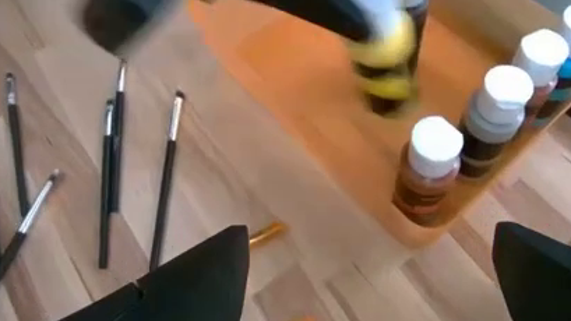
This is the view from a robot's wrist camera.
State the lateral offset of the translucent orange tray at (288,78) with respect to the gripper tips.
left: 5 centimetres
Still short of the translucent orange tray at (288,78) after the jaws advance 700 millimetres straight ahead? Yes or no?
no
